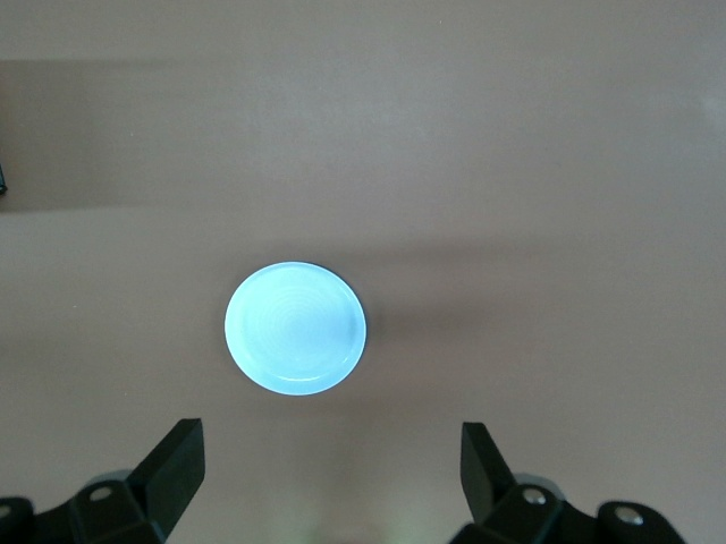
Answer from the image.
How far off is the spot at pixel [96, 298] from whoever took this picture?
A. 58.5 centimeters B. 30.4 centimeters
A.
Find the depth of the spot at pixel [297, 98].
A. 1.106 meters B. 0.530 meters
B.
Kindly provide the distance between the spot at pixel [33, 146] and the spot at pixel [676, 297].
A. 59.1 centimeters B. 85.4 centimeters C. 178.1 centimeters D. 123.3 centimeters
B.
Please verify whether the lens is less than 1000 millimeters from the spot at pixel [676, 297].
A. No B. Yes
B.
